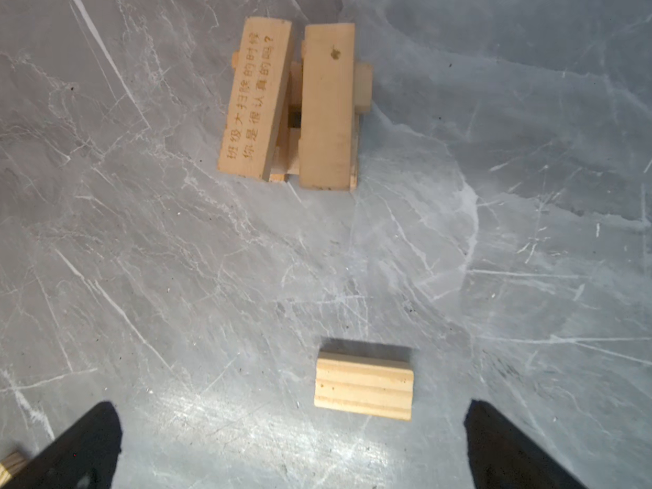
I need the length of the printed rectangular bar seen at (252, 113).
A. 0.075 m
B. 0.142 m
A. 0.075 m
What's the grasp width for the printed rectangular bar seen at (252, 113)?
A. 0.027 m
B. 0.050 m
A. 0.027 m
